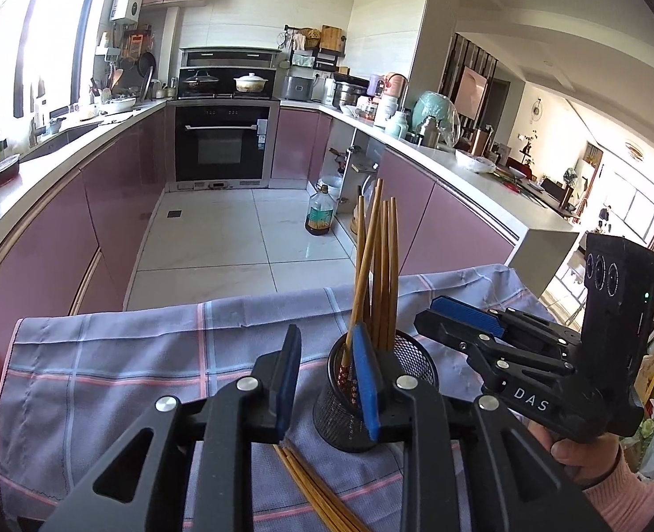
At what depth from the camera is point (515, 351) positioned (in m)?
0.121

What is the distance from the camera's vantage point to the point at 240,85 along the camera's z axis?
1.779 m

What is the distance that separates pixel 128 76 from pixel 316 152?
1845 millimetres

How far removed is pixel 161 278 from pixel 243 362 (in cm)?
126.7

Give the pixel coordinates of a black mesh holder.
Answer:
(346,423)

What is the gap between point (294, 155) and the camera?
2170 millimetres

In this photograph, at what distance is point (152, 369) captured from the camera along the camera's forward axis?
0.226 meters

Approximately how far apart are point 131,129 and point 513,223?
165.8 cm

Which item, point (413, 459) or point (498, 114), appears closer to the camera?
point (413, 459)

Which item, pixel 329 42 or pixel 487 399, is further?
pixel 329 42

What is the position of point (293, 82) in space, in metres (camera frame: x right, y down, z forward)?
(-0.273, -1.483, 1.830)

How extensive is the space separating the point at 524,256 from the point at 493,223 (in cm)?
14.4

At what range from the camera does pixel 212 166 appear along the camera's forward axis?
2.000 meters

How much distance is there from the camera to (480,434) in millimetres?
58

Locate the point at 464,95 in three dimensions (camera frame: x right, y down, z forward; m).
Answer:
(1.801, -2.211, 2.715)

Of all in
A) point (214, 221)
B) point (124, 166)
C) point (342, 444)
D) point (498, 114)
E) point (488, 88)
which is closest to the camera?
point (342, 444)

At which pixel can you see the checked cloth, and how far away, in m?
[125,374], 0.209 m

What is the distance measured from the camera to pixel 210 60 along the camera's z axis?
5.660 ft

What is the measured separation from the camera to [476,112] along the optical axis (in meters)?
2.927
